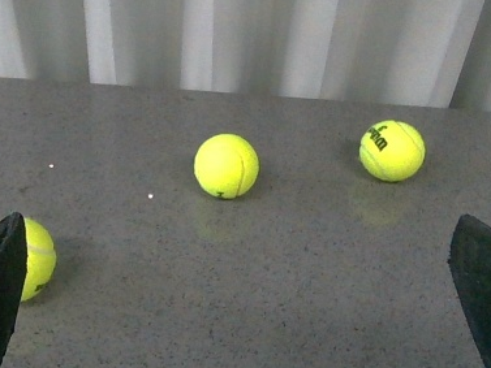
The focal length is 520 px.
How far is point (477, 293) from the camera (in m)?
0.091
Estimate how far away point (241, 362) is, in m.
0.385
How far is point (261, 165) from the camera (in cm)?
60.6
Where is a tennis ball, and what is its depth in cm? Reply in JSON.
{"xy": [227, 164], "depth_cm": 52.1}
